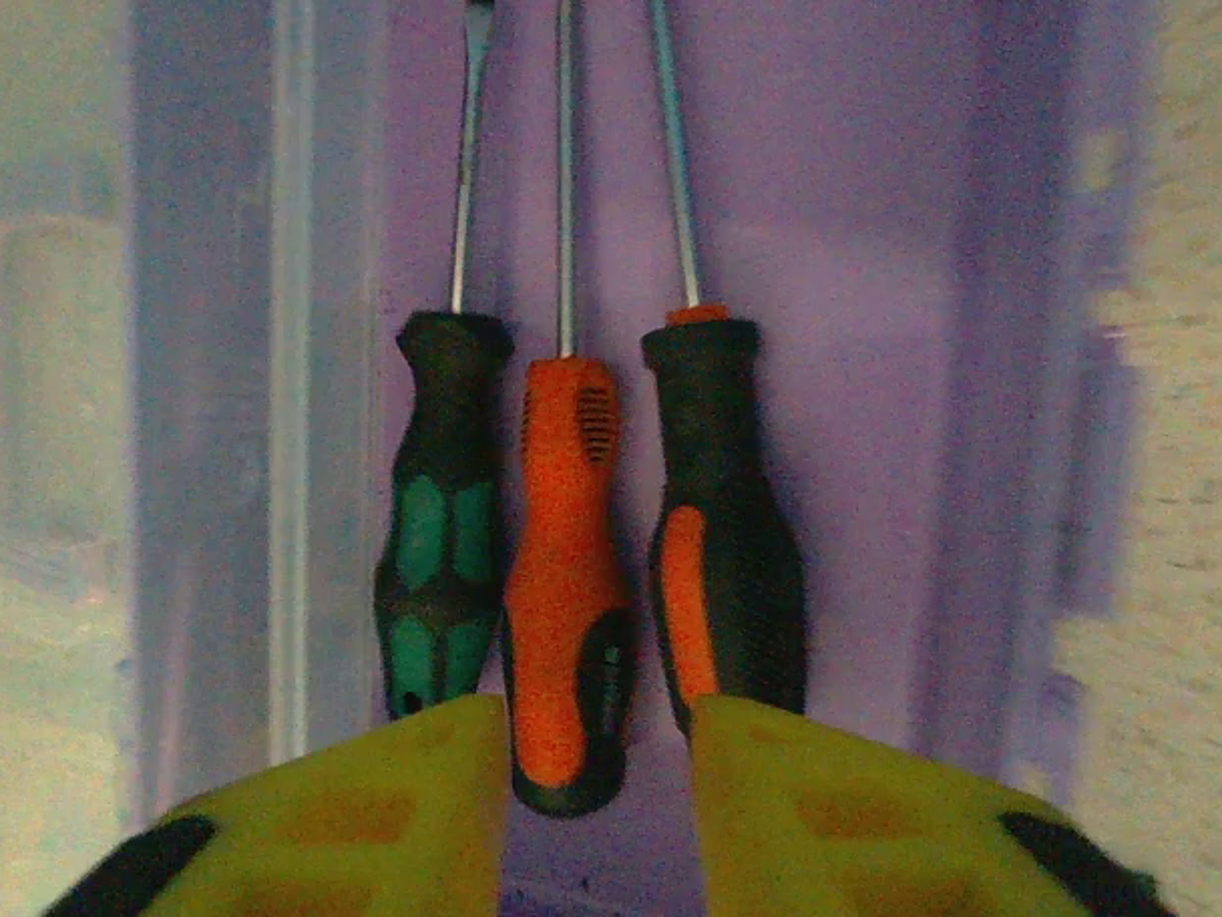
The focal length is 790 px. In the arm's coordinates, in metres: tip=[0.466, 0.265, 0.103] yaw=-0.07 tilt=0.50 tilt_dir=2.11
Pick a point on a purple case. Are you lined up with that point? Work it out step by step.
Purple case: pixel (889, 254)
Spot straight below the gripper: (696, 603)
Gap right in the picture ≈ 0.036 m
Gap up in the picture ≈ 0.070 m
Picture right, in the arm's axes = (cos(yaw), sin(yaw)) = (cos(-0.07), sin(-0.07)) = (0.998, -0.070)
Picture up, in the arm's axes = (-sin(yaw), cos(yaw)) = (0.070, 0.998)
Move = gap right × picture right + gap up × picture up = 0.036 × (0.998, -0.070) + 0.070 × (0.070, 0.998) = (0.041, 0.067) m
Target = tip + move = (0.466, 0.265) + (0.041, 0.067) = (0.507, 0.332) m
Length of the move = √(0.041² + 0.067²) = 0.079 m
Lined up (within 0.02 m)? 0.079 ≥ 0.02, so no
